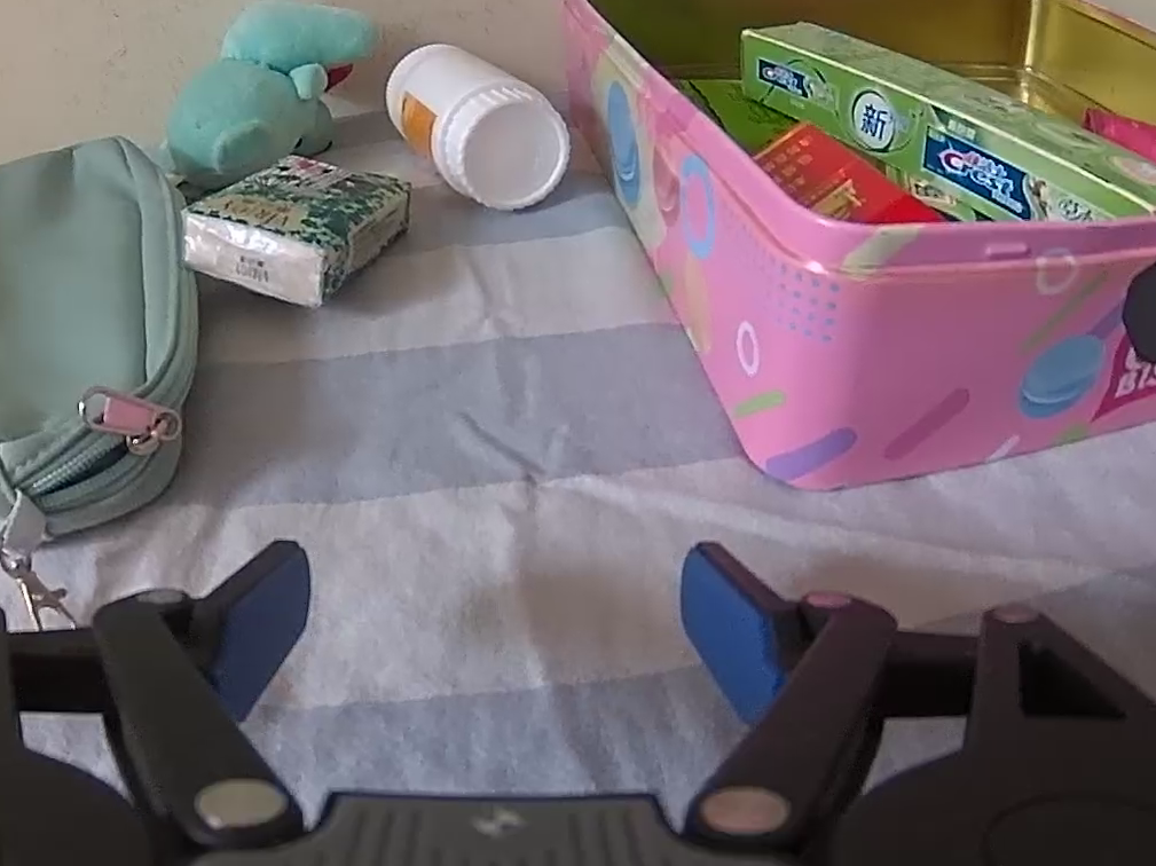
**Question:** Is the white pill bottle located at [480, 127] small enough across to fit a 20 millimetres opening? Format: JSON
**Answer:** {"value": false}

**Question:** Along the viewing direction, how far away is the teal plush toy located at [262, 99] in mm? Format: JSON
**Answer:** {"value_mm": 357}

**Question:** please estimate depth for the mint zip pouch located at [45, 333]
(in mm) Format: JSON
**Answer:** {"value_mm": 253}

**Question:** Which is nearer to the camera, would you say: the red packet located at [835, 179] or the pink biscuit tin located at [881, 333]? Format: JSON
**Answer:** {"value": "pink biscuit tin"}

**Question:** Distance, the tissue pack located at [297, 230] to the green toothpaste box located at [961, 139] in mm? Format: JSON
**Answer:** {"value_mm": 220}

